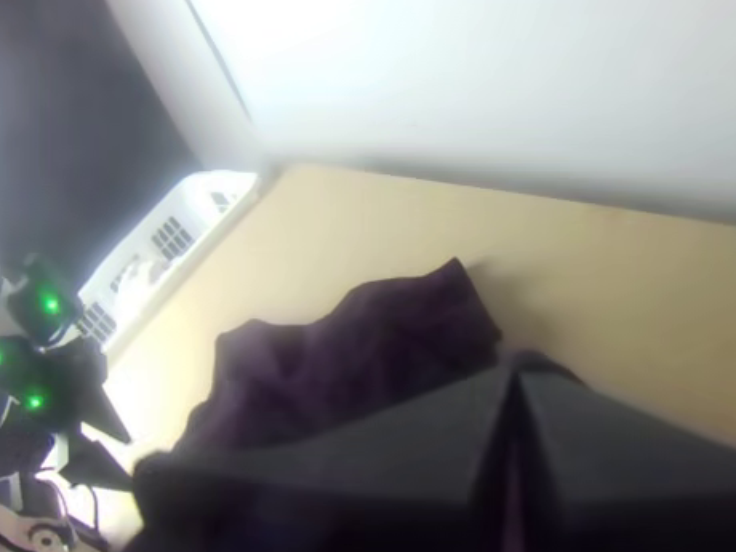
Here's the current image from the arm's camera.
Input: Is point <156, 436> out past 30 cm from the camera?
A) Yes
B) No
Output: A
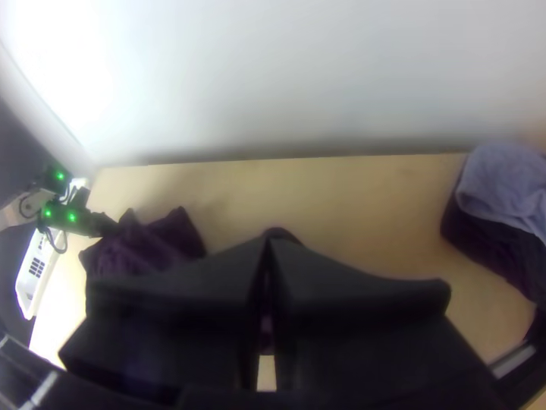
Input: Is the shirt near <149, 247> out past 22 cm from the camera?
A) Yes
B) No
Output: A
